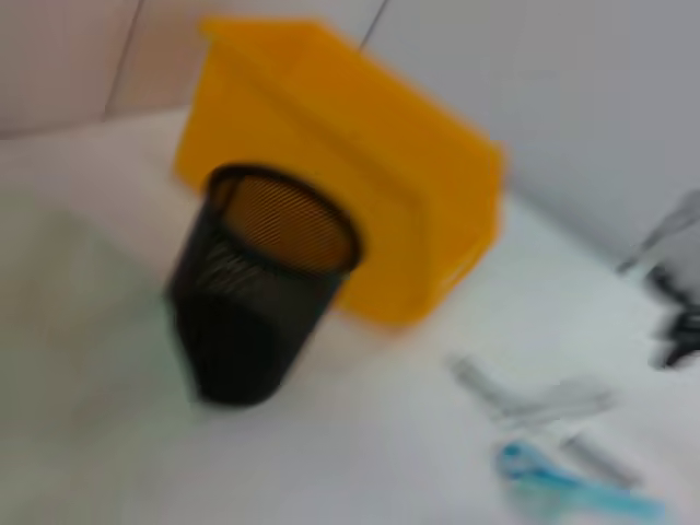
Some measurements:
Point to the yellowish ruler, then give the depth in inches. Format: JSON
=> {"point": null, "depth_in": null}
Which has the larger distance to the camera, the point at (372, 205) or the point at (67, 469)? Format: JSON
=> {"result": "point at (372, 205)"}
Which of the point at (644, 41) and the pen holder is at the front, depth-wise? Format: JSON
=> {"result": "pen holder"}
